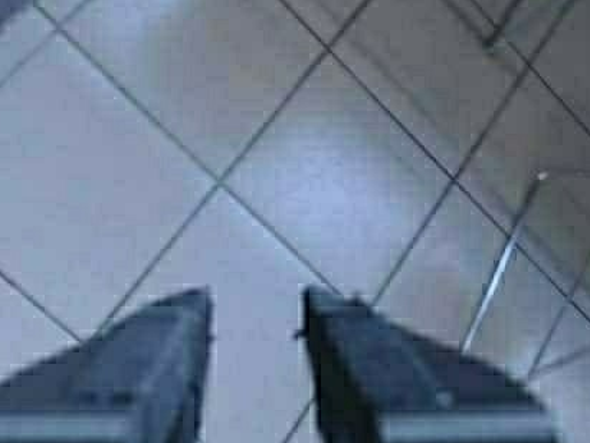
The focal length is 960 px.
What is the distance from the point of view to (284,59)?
142.4 cm

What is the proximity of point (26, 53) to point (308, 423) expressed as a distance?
63.1 centimetres

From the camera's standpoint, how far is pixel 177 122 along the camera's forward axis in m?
1.330

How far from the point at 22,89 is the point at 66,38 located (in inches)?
3.82

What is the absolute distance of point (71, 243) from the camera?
1233 millimetres

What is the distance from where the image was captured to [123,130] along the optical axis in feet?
4.239

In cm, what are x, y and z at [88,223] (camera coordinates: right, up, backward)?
(-27.0, -0.3, -124.8)

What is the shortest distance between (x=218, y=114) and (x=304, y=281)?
0.269 metres

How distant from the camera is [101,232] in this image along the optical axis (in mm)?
1254

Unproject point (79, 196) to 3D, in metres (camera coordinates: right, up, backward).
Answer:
(-0.280, 0.033, -1.248)

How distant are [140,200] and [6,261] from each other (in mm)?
196

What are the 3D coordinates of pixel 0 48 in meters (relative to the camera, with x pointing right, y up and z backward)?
(-0.376, 0.222, -1.231)

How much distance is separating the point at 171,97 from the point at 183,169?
102mm

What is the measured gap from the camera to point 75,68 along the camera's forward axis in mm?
1276

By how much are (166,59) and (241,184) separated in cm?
20.1

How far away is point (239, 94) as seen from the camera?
1.381 m

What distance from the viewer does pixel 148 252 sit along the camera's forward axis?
1.279 metres

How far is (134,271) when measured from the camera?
1.267 meters
